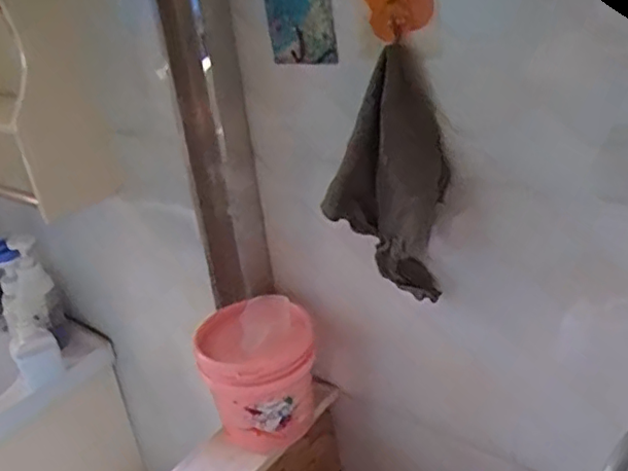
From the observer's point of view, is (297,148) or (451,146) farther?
(297,148)

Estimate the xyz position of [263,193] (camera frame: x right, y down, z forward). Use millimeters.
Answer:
(-57, -47, 706)

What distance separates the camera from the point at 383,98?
0.51 m

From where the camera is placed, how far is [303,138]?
2.182 feet

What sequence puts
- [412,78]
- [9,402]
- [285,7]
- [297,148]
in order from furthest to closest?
[9,402], [297,148], [285,7], [412,78]

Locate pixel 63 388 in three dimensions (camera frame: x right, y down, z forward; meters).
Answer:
(-0.409, 0.250, 1.027)

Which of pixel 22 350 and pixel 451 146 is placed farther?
pixel 22 350

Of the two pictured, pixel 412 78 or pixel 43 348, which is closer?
pixel 412 78

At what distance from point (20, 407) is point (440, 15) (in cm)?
83.8

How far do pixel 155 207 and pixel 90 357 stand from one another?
281mm

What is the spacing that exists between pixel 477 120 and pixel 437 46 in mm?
67

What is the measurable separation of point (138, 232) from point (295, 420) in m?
0.51

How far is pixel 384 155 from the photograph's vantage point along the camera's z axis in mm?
510

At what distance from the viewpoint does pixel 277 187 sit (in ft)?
2.28

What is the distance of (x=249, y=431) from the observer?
25.67 inches

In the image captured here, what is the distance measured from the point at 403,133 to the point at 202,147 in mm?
291

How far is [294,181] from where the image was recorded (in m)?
0.69

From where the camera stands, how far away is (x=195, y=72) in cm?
65.5

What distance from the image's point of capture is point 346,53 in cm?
56.2

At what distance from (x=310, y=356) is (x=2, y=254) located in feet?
1.99

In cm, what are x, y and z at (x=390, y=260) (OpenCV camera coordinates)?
(6.8, 2.2, 56.0)

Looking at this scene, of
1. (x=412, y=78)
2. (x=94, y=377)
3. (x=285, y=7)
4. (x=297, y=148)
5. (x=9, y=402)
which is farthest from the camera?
(x=94, y=377)

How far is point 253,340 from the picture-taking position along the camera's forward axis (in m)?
0.63
